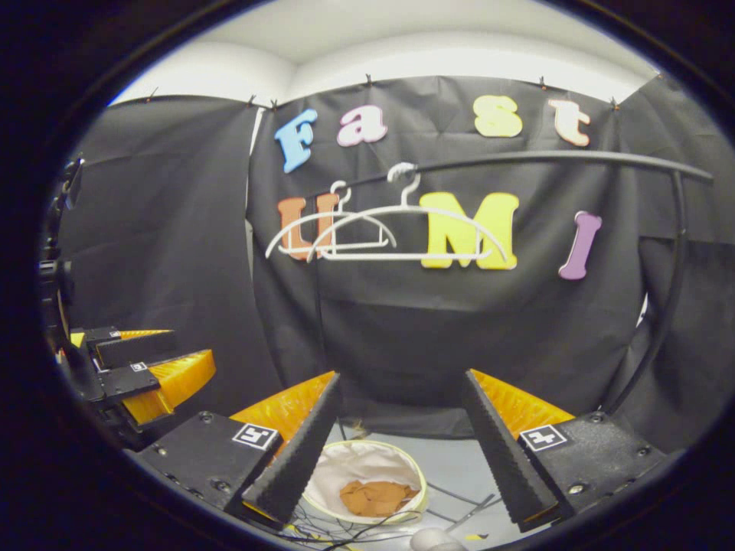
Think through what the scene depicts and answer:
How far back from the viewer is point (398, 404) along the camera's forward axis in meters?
1.083

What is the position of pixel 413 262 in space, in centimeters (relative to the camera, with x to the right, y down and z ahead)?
(16.3, -5.5, 87.1)

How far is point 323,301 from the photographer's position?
1.038 metres

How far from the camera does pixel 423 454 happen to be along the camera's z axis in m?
0.885

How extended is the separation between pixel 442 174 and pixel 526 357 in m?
0.852

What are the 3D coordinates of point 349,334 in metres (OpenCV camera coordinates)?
(-0.081, 0.282, 1.022)

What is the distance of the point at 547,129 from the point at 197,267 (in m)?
1.544

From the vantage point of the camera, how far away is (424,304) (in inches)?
34.64

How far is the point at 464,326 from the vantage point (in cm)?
84.2

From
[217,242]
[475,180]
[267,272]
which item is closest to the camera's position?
[475,180]

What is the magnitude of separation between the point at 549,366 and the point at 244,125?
1863 millimetres

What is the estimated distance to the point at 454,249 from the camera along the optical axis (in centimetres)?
82.0

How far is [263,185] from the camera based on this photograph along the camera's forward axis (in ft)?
3.393

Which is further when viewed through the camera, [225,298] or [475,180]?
[225,298]

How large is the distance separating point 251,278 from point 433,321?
2.817 feet

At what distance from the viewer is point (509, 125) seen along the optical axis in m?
0.655
